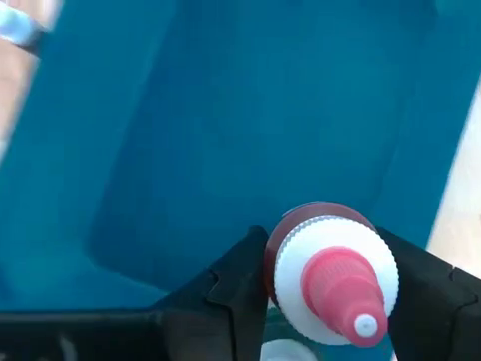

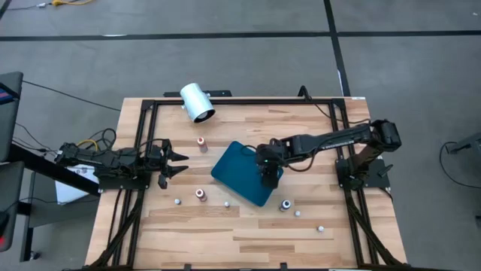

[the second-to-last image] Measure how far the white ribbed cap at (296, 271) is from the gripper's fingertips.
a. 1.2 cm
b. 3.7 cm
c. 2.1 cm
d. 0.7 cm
b. 3.7 cm
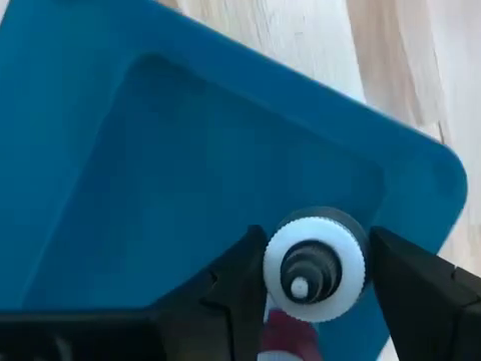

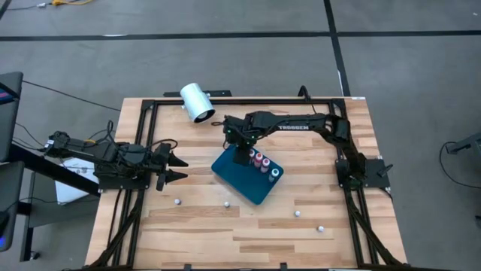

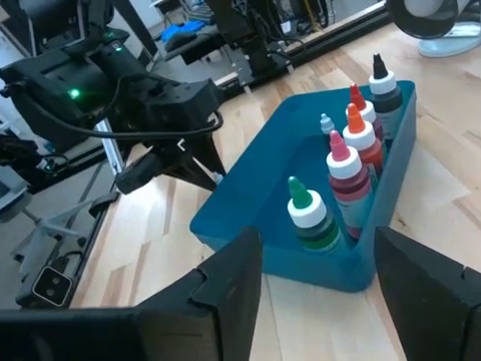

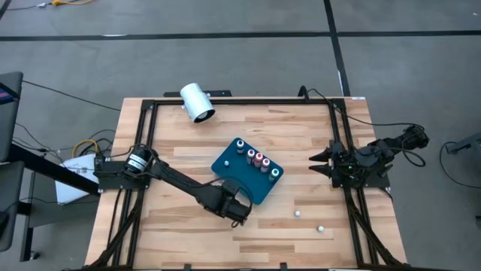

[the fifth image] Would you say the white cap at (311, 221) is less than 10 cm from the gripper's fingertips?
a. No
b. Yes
a. No
